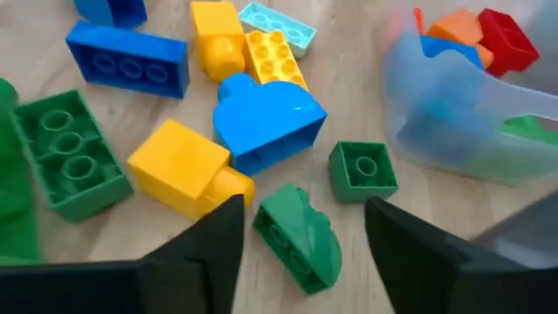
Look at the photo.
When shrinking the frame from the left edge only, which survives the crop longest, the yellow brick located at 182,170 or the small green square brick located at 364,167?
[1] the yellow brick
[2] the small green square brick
2
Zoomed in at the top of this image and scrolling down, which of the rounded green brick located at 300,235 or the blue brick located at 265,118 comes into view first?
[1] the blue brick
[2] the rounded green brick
1
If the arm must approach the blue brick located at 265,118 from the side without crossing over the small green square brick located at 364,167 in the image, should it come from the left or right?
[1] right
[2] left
2
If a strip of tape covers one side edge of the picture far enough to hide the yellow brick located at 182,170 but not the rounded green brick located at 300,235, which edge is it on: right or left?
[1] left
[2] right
1
